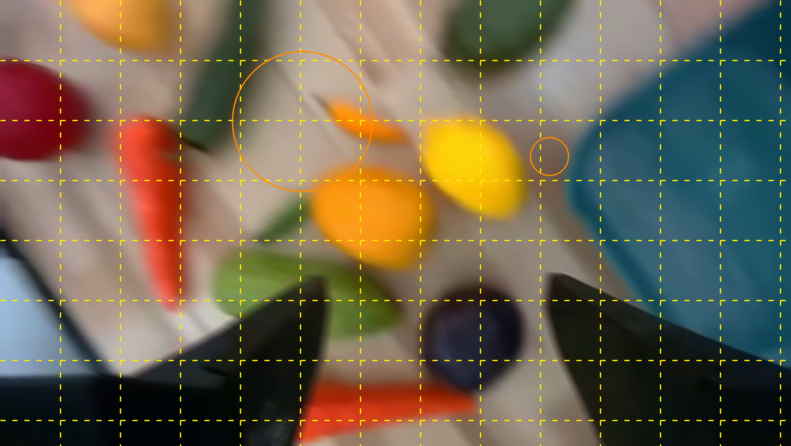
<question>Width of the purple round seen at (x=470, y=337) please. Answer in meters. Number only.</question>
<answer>0.055</answer>
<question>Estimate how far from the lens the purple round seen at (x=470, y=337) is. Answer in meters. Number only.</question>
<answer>0.222</answer>
